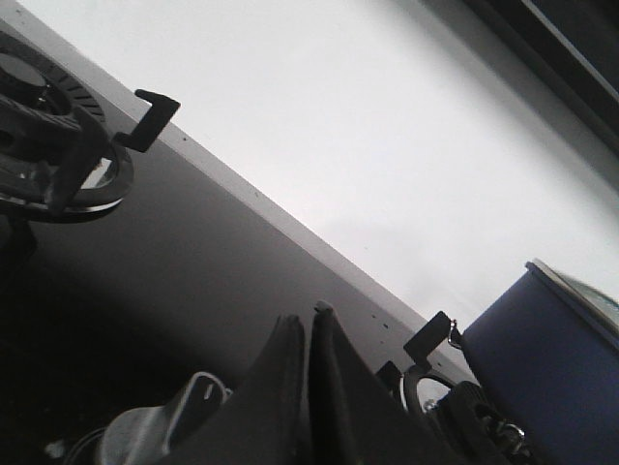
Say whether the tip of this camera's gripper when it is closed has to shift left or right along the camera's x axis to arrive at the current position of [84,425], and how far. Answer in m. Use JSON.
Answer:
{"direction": "left", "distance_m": 0.081}

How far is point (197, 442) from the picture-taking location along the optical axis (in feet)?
0.21

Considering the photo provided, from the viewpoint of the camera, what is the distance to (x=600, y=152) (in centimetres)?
57.9

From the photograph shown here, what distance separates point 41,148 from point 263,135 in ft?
1.02

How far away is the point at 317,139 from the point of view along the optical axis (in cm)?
55.4

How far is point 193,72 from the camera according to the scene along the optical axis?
1.718 ft

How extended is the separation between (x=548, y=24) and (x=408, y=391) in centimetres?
35.8

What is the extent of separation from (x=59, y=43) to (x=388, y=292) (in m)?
0.47

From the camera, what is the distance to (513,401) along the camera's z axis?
31.1cm

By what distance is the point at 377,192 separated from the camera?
1.897 ft

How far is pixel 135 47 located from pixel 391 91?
282mm

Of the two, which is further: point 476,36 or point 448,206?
point 448,206

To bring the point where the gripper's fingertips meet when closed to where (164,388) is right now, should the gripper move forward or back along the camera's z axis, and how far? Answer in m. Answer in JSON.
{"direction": "forward", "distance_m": 0.096}

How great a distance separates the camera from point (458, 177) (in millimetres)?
578

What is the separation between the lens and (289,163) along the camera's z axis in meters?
0.56

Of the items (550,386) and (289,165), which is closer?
(550,386)

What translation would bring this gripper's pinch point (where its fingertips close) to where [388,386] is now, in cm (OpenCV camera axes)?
(6.2, 10.2, 25.9)

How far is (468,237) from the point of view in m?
0.60

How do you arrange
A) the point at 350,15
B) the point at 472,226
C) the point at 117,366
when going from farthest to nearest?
the point at 472,226, the point at 350,15, the point at 117,366

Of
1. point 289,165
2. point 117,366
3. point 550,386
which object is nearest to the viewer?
point 117,366

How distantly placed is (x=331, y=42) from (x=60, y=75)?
0.945ft

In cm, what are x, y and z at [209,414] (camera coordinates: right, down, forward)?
(-3.3, 6.7, 16.0)

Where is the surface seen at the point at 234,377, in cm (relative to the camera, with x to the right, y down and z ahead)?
(-4.0, 8.6, 25.3)

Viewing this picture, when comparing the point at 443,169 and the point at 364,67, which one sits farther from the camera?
the point at 443,169

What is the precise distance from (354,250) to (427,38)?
0.853 feet

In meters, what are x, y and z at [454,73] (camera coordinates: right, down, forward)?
(0.162, -0.157, 0.538)

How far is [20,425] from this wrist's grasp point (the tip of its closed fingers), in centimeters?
11.0
